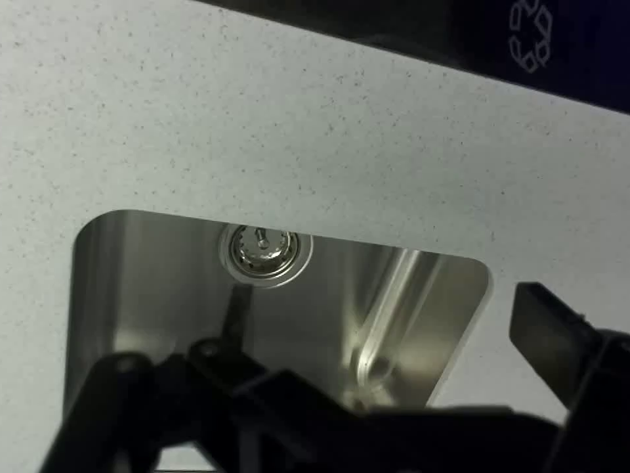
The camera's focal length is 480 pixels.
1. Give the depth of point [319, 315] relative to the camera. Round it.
65cm from the camera.
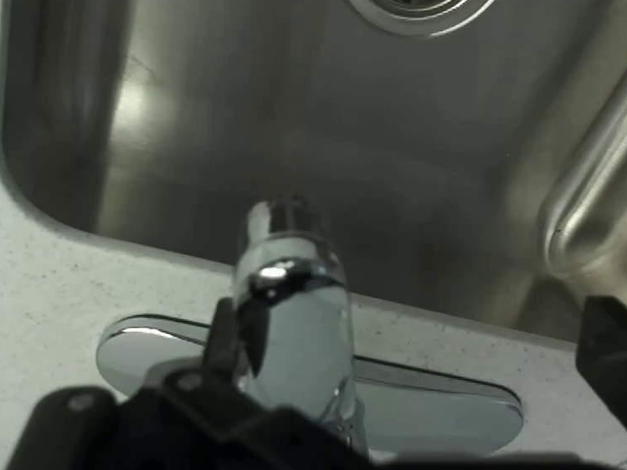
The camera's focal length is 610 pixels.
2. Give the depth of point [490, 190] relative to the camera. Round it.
47cm from the camera.
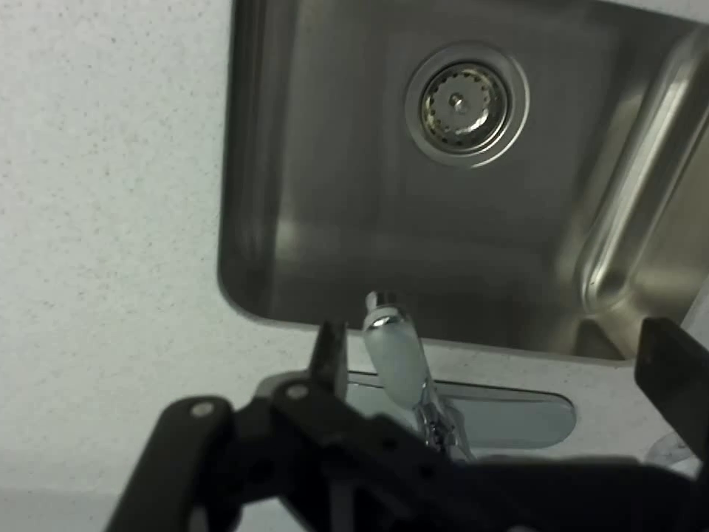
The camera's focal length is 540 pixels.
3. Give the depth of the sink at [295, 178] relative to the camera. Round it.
53cm from the camera.
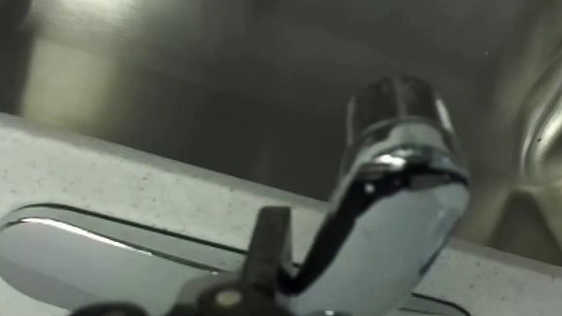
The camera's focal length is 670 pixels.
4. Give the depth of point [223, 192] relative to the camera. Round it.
32cm from the camera.
